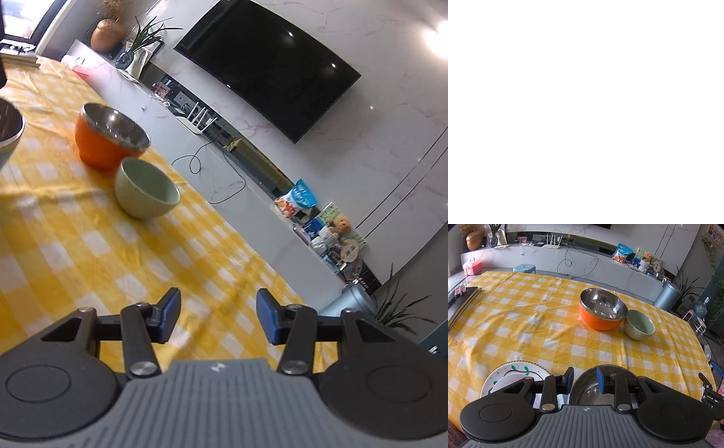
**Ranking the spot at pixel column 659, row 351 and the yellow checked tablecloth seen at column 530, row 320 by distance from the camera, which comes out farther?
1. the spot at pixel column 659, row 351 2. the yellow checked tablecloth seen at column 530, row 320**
1.

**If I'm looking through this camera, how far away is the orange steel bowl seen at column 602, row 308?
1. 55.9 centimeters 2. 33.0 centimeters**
2.

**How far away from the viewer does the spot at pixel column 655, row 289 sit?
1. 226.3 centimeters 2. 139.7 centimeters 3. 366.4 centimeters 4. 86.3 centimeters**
2.

